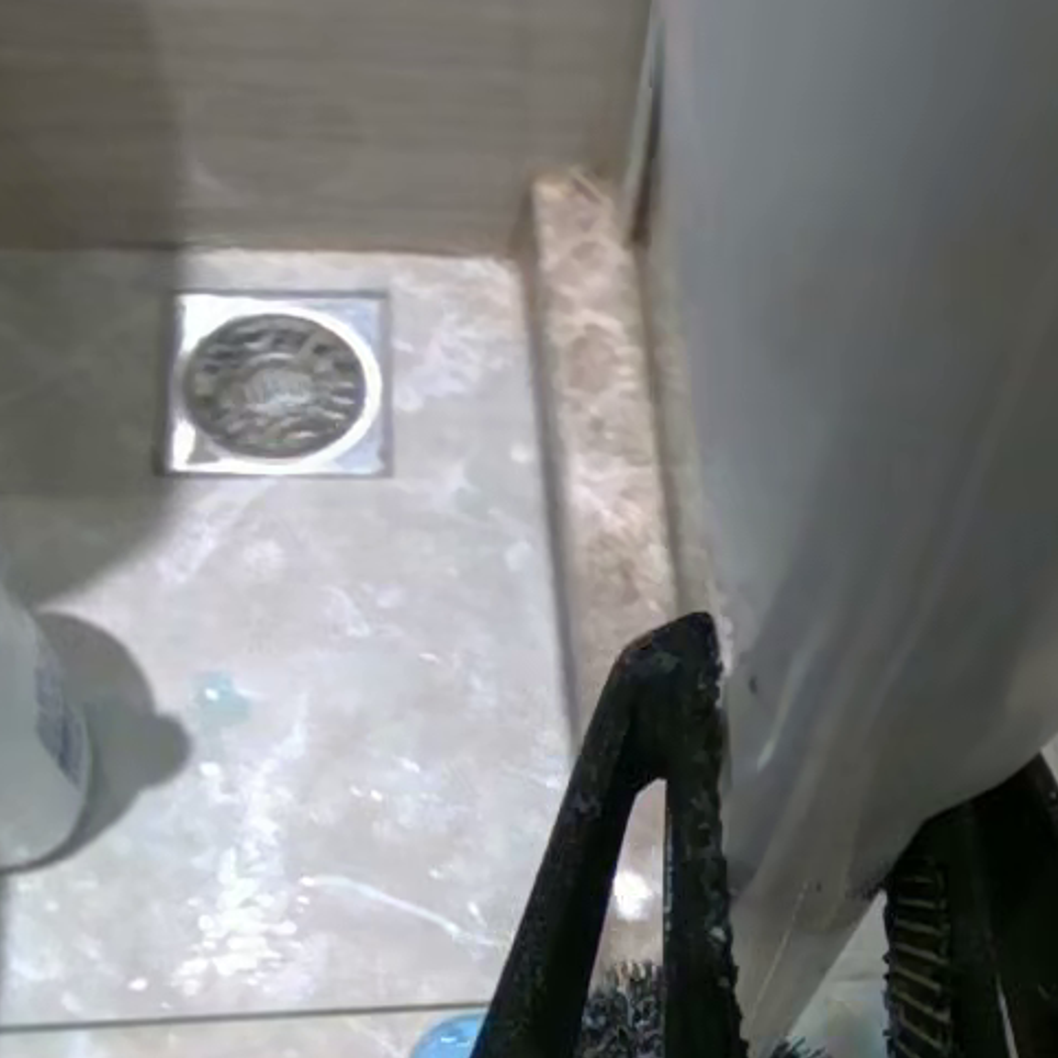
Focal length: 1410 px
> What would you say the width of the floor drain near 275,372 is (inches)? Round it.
about 4 inches
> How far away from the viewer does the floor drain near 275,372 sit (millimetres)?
about 636 millimetres
